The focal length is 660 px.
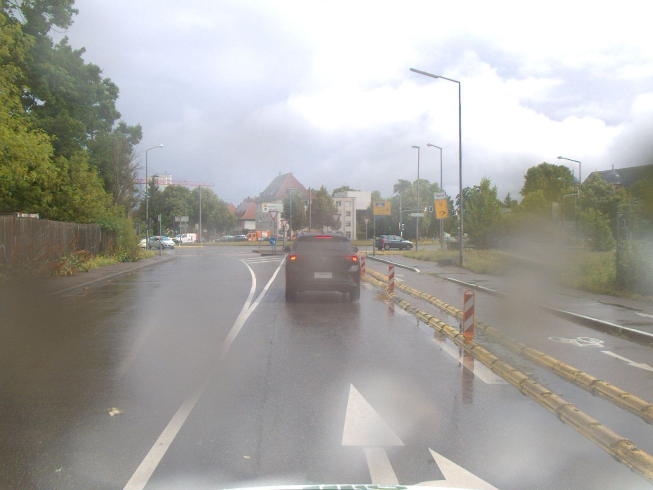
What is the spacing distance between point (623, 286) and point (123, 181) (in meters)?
37.6

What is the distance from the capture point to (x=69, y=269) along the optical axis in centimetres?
2510

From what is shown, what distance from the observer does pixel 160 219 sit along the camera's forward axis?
57.8 meters

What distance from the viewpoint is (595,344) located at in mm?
9782

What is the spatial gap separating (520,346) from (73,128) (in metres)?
38.5

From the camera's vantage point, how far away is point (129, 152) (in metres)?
47.2

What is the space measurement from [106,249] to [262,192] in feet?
69.6

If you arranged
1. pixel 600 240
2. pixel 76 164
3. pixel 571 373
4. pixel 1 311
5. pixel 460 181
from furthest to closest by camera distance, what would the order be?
pixel 600 240
pixel 76 164
pixel 460 181
pixel 1 311
pixel 571 373

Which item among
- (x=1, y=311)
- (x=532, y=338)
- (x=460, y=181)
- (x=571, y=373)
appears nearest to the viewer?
(x=571, y=373)

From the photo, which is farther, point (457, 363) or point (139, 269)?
point (139, 269)

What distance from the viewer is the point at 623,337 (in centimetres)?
1022

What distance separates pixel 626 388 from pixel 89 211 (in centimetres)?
3776

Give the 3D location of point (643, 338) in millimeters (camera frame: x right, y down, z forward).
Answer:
(4895, 1379, 10234)

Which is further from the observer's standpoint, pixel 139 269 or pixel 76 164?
pixel 76 164

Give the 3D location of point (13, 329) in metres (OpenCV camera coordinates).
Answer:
(-10.00, 2.57, 20.96)

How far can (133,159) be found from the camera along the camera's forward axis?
4771cm

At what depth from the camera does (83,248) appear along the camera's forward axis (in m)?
30.7

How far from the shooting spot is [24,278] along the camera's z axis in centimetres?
2104

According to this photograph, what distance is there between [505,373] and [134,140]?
49.6 m

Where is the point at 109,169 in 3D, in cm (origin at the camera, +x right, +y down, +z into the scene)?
(-1545, -512, 4682)

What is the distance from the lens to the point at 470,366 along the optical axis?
808 centimetres

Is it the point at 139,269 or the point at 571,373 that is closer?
the point at 571,373

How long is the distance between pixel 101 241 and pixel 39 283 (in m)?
14.7
